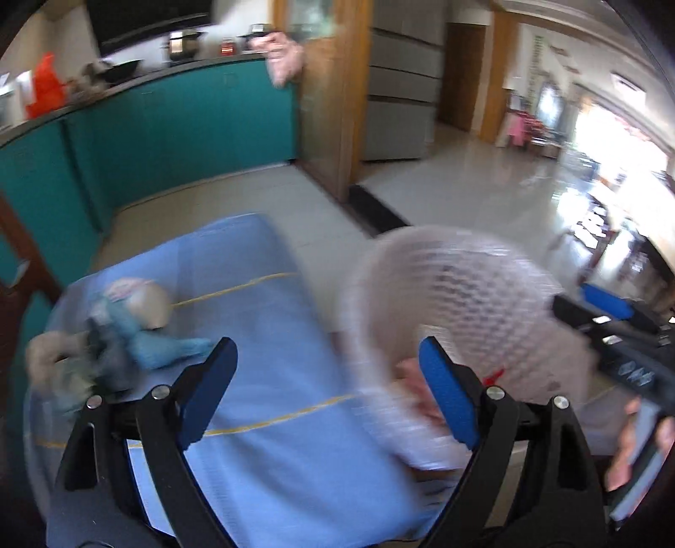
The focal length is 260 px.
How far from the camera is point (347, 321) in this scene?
0.609 ft

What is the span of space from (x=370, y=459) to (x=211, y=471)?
11.9 centimetres

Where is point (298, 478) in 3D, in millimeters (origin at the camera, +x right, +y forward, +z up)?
(-20, 140, -147)

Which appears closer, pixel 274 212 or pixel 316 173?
pixel 274 212

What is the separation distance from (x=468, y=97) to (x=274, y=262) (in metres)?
4.561

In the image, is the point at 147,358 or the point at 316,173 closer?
the point at 147,358

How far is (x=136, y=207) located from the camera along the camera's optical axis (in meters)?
1.260

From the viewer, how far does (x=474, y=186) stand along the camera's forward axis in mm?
1625

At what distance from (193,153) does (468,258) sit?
5.027ft

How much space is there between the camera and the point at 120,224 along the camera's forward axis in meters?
1.128

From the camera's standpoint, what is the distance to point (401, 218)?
121.6 cm

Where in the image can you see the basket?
[464, 295]

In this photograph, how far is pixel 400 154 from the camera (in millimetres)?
1734

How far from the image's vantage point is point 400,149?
1708mm

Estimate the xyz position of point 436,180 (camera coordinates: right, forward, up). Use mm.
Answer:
(765, 1623, 636)

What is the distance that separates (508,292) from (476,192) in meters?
1.612

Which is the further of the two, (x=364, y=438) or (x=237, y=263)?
(x=237, y=263)

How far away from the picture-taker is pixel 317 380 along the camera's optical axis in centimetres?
19.9
